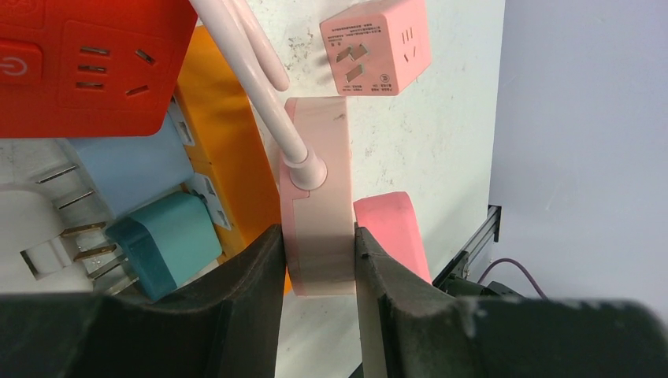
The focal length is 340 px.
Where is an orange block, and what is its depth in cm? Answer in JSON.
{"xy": [224, 158], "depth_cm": 16.2}
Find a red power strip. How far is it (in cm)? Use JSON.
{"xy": [87, 63], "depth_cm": 9.8}
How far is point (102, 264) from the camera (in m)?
0.163
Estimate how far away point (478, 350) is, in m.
0.031
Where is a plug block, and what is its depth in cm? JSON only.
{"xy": [391, 232], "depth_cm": 17.8}
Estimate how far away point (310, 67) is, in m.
0.261
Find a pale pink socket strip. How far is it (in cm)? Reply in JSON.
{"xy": [316, 173], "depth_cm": 12.3}
